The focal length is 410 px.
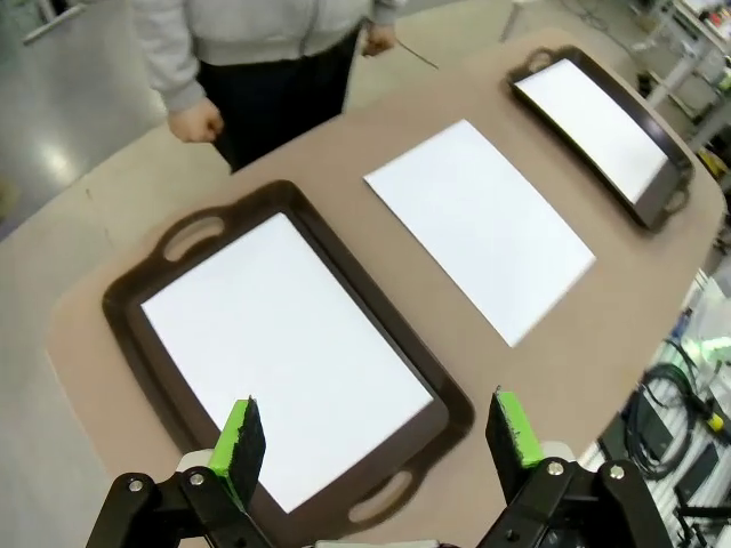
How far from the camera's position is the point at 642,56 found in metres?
2.182

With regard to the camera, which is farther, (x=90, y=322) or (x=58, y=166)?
(x=58, y=166)

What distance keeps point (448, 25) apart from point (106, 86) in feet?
6.309

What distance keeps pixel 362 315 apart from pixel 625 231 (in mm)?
461

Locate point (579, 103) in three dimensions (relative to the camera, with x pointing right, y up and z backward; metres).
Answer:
(0.409, 0.337, -0.667)

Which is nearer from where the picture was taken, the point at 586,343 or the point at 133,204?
the point at 586,343

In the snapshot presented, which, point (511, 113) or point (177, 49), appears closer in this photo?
point (177, 49)

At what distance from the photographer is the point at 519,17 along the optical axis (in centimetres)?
111.2

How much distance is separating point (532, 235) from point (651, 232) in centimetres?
23.6

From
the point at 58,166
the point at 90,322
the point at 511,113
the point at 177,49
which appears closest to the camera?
the point at 90,322

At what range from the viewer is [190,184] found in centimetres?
148.2

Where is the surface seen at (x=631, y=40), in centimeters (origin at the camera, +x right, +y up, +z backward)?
(196.9, 177.5, -223.7)

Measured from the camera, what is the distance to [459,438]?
431mm

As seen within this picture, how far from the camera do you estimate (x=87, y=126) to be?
1.523m

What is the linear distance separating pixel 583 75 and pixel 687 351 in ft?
2.039

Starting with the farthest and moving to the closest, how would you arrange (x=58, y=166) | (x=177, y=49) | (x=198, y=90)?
1. (x=58, y=166)
2. (x=198, y=90)
3. (x=177, y=49)

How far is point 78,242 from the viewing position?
4.447 ft

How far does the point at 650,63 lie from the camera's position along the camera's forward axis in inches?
85.40

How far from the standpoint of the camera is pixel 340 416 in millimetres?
443

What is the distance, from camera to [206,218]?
50.0cm

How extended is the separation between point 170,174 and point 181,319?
4.154ft

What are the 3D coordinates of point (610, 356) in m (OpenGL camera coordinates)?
(0.350, -0.110, -0.512)

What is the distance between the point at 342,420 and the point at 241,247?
240 mm
